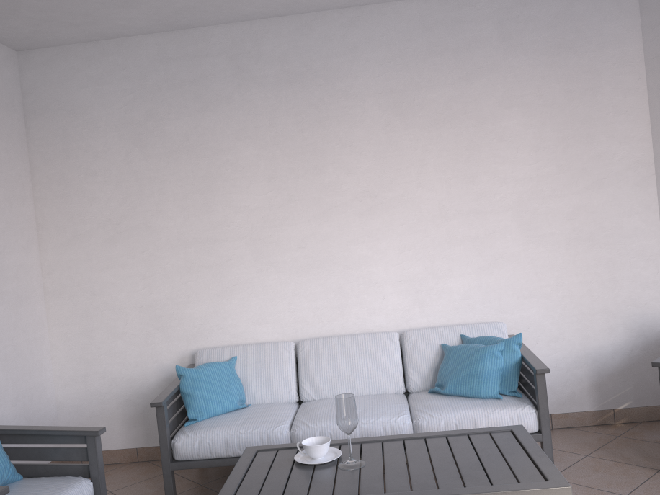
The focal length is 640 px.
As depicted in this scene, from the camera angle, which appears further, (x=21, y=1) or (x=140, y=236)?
(x=140, y=236)

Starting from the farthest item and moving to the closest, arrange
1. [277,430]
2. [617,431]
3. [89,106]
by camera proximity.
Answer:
1. [89,106]
2. [617,431]
3. [277,430]

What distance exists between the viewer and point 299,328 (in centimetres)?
429

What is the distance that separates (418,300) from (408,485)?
2011 mm

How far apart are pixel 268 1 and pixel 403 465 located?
9.43 ft

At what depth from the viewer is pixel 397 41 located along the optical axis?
421 centimetres

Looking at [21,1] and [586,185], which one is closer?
[21,1]

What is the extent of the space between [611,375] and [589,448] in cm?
60

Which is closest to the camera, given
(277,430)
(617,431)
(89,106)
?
(277,430)

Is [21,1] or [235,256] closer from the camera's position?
[21,1]

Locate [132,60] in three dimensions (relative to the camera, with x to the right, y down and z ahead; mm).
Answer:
(-1343, -1272, 4332)

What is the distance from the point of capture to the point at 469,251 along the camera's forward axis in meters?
4.21

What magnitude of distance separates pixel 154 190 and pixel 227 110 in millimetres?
735

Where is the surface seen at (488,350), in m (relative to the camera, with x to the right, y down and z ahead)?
(0.91, 0.59, 3.68)

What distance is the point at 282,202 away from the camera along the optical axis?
4.29 m

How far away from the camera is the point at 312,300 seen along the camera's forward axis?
4285 mm

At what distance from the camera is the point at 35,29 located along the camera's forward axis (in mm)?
4016

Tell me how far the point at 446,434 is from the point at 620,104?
8.40 feet

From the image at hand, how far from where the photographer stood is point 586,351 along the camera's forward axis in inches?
164

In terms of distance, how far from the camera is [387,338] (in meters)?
4.06

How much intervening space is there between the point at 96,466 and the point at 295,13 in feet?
9.82

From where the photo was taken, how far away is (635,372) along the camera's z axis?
164 inches

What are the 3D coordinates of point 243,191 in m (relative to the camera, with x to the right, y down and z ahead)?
(-0.58, -0.38, 4.30)
